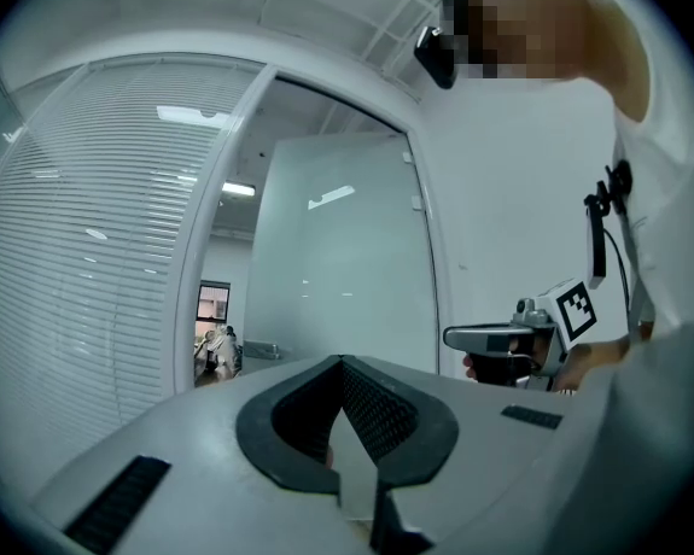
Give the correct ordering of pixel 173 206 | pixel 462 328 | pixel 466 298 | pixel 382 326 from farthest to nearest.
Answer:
pixel 466 298 > pixel 382 326 > pixel 173 206 > pixel 462 328

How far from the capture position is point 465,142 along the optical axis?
874 millimetres

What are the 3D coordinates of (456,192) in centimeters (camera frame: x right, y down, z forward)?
(66.0, -49.8, 94.0)

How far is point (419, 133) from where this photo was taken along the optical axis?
3.262ft

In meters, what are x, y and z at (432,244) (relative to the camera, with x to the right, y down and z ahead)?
(0.397, -0.151, 0.798)

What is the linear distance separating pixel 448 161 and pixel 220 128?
1251 millimetres

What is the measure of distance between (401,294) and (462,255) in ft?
1.579

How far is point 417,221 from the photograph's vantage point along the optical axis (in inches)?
31.70

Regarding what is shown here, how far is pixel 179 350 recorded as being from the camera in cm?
29.3

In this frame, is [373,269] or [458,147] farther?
[458,147]

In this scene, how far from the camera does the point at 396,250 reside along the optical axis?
28.05 inches

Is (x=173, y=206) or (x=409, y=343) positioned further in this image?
(x=409, y=343)

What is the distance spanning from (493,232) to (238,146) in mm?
1139

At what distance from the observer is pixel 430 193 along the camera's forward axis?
85.2 centimetres

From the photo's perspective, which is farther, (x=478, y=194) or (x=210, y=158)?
(x=478, y=194)

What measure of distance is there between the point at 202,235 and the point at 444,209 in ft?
3.456

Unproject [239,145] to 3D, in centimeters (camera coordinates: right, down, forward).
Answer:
(-34.5, -43.1, 45.1)

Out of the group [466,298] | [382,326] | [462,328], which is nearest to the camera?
[462,328]

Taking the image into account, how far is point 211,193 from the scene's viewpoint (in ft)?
1.214

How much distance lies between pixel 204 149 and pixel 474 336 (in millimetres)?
740

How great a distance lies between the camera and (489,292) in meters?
0.765

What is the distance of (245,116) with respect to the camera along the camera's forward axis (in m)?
0.445

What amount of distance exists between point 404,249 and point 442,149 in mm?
914
